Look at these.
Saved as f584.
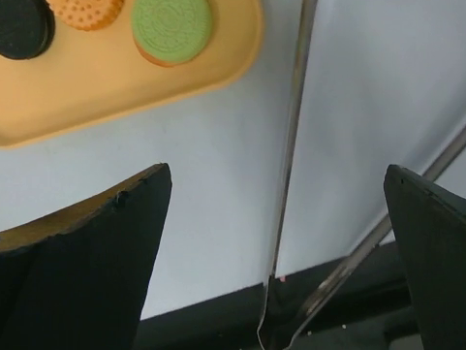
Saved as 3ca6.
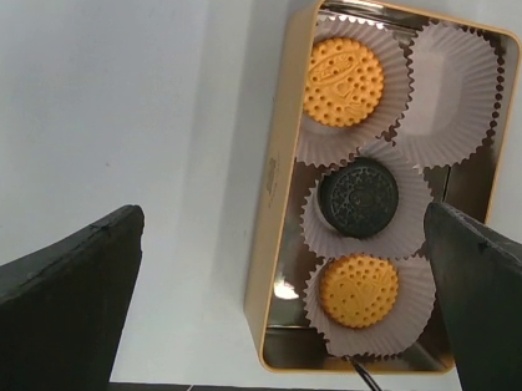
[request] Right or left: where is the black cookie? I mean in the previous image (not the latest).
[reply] Left
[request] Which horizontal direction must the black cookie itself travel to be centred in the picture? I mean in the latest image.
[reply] Left
